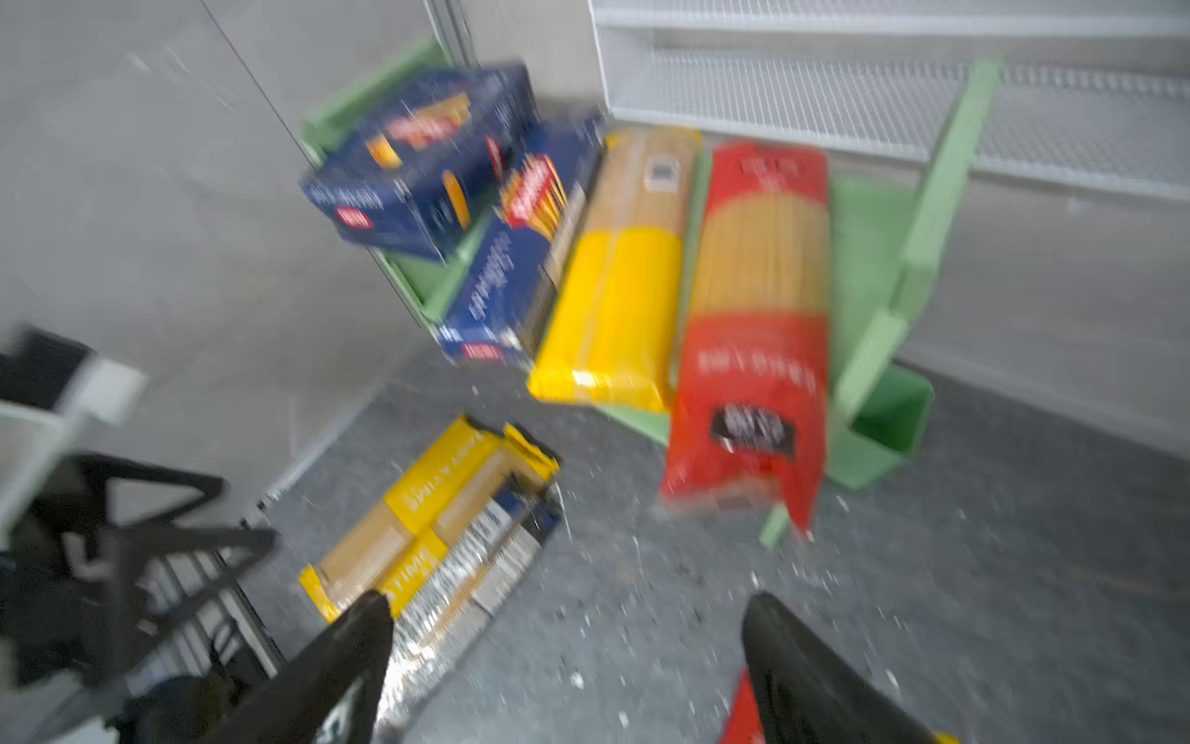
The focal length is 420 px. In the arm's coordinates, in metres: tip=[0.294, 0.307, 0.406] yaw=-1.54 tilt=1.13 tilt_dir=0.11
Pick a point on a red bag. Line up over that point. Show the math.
Red bag: at (754, 322)
Going straight down, the gripper lands at: (645, 694)
Error right in the picture ≈ 0.086 m
Error up in the picture ≈ 0.143 m
Picture right, in the arm's axes = (cos(yaw), sin(yaw)) = (cos(-1.54), sin(-1.54)) = (0.031, -1.000)
Picture up, in the arm's axes = (-sin(yaw), cos(yaw)) = (1.000, 0.031)
Move = error right × picture right + error up × picture up = 0.086 × (0.031, -1.000) + 0.143 × (1.000, 0.031) = (0.146, -0.082) m
Goal = tip + move = (0.294, 0.307) + (0.146, -0.082) = (0.440, 0.225) m
Distance to move = √(0.146² + (-0.082)²) = 0.167 m
Lined up before the move (within 0.02 m)? 0.167 ≥ 0.02, so no
